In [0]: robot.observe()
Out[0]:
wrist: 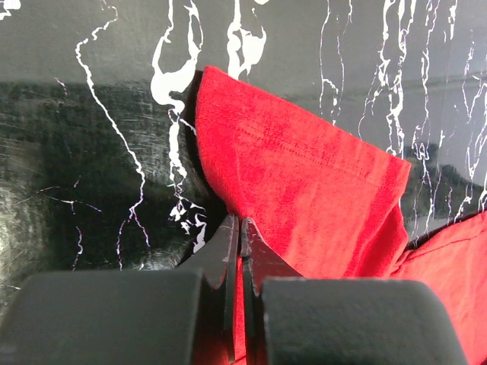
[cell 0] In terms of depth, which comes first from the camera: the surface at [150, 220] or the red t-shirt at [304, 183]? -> surface at [150, 220]
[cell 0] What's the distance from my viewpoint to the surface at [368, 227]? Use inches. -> 8.9
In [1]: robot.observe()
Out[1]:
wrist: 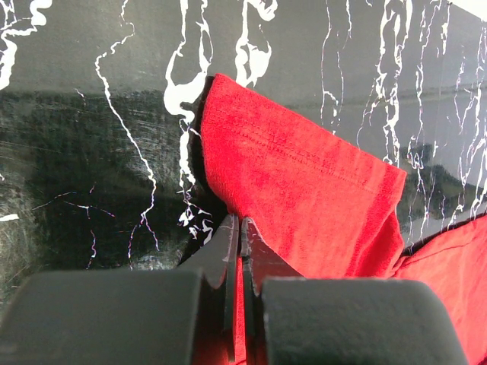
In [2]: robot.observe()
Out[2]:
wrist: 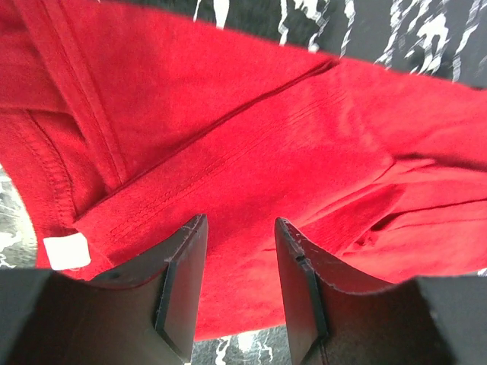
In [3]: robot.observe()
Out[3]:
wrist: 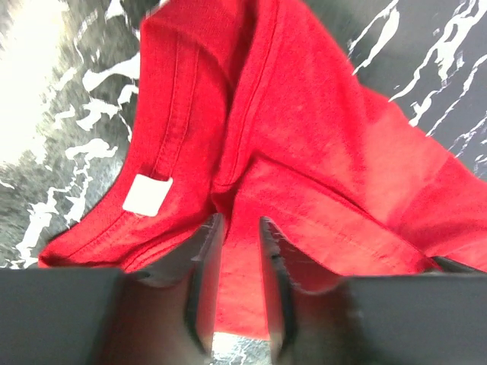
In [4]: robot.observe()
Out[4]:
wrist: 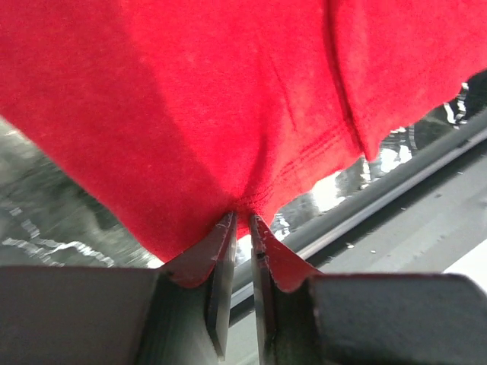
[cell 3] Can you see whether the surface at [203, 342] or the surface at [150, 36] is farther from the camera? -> surface at [150, 36]
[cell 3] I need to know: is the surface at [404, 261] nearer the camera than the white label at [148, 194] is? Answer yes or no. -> no
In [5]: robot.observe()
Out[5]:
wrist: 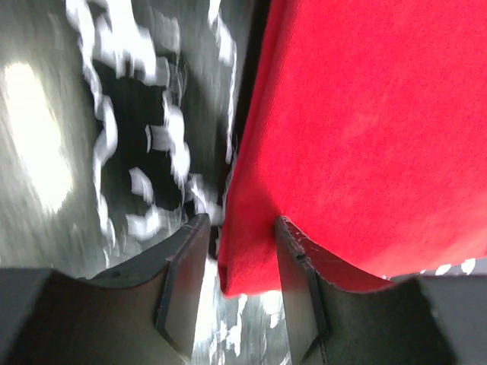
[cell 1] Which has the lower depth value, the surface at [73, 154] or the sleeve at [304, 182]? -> surface at [73, 154]
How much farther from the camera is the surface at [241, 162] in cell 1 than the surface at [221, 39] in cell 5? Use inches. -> 1.7
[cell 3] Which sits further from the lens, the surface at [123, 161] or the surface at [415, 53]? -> surface at [415, 53]
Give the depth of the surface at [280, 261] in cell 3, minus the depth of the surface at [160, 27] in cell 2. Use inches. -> -2.3
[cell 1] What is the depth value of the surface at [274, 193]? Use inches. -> 6.9
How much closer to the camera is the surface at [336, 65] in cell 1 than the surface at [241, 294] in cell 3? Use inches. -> 1.4
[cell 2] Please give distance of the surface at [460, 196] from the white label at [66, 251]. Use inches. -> 15.8
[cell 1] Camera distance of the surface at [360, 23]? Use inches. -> 8.0
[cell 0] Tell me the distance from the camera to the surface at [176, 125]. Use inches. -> 5.4
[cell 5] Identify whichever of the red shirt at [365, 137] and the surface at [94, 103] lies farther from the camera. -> red shirt at [365, 137]
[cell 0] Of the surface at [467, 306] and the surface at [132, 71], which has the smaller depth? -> surface at [132, 71]
